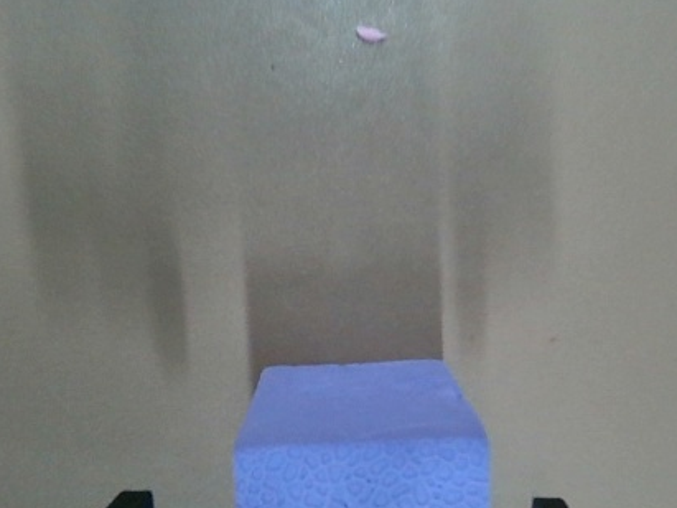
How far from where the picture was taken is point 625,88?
7.69 inches

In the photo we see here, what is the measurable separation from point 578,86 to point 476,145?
0.037m

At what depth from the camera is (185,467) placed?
20.8 centimetres

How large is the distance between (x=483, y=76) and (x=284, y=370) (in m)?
0.109

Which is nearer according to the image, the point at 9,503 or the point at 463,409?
the point at 463,409

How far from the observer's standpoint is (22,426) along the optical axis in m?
0.206

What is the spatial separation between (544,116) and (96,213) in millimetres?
140

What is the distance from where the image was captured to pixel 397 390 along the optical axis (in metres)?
0.178

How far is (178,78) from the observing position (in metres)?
0.195

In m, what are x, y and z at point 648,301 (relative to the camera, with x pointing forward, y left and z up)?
(0.203, -0.102, -0.015)

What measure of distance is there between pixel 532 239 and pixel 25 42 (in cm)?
16.3

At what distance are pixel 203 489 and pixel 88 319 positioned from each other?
2.60 inches

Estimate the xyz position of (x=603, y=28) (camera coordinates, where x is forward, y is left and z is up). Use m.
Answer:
(0.193, -0.082, 0.069)

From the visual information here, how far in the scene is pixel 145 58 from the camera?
19.4cm

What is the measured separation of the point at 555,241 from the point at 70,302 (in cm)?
15.3

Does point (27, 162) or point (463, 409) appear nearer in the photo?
point (463, 409)

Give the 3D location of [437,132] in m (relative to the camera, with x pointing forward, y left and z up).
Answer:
(0.197, -0.031, 0.037)

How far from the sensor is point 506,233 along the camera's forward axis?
0.200 metres

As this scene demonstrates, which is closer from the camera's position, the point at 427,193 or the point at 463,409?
the point at 463,409

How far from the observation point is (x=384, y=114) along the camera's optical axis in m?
0.196

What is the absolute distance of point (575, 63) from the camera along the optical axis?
0.194 meters
